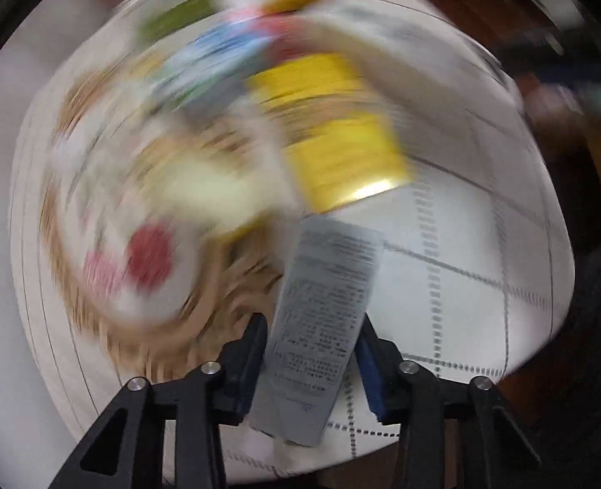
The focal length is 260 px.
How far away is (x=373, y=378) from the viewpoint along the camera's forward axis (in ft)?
0.25

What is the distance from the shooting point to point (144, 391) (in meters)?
0.06

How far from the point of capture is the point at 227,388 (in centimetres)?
7.1

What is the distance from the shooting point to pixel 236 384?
0.236 ft

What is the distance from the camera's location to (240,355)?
0.282 feet

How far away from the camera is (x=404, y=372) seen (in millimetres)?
72

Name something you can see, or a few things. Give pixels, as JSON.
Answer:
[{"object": "flat grey printed box", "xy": [323, 323]}, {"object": "white checked tablecloth", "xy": [453, 236]}]

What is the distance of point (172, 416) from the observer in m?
0.06

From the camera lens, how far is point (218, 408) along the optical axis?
0.06 meters
